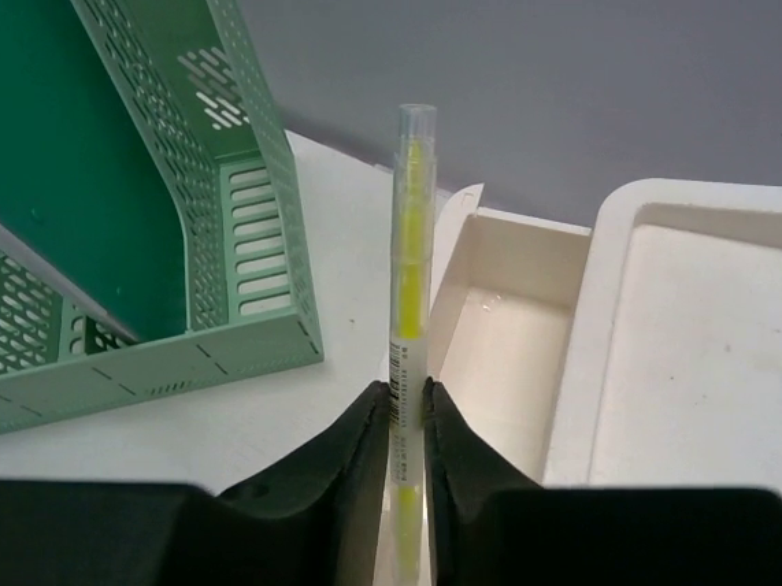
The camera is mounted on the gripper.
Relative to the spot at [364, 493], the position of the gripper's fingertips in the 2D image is higher.
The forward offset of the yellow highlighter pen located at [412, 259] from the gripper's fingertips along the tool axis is 0.011 m.
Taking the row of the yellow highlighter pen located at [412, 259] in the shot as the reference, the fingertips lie below it.
